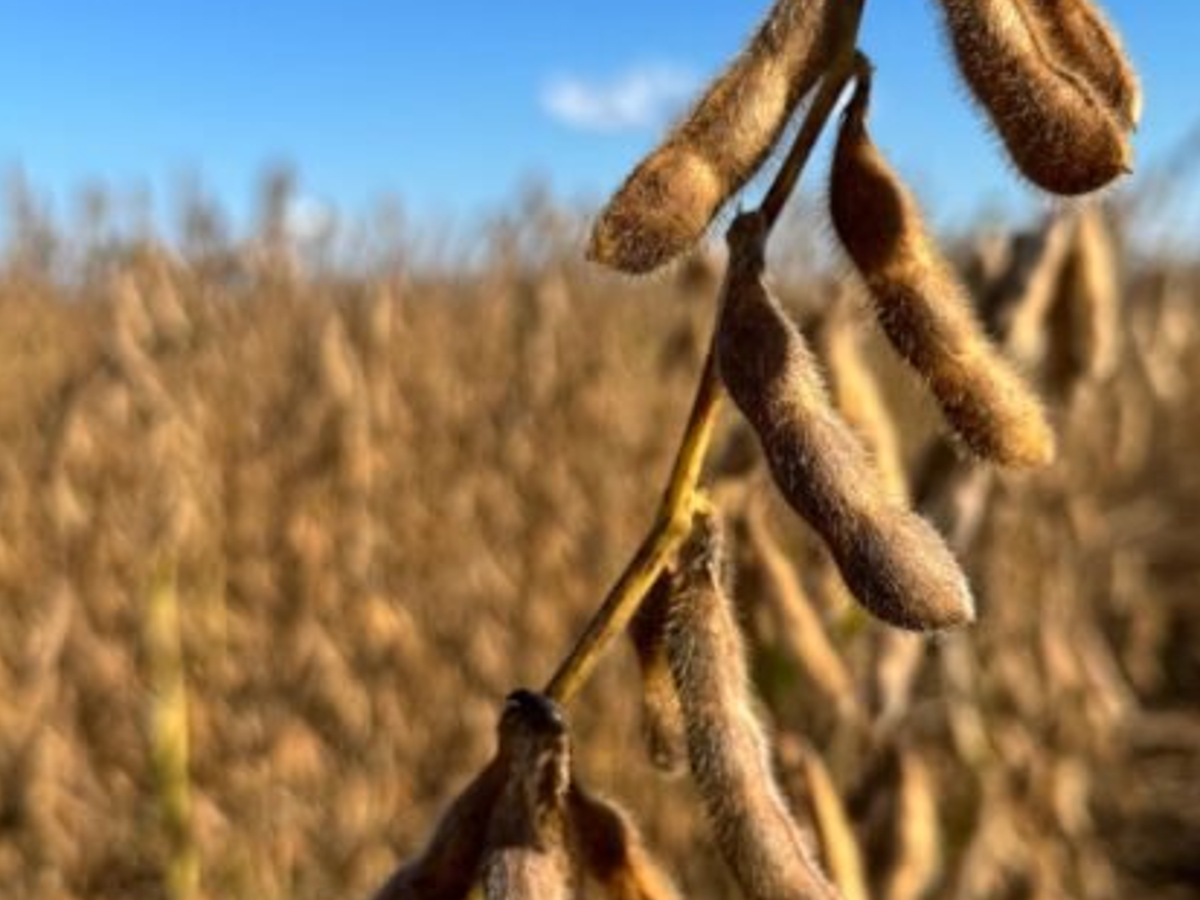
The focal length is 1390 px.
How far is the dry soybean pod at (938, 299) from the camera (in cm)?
14.8
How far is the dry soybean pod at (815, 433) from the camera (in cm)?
13.7
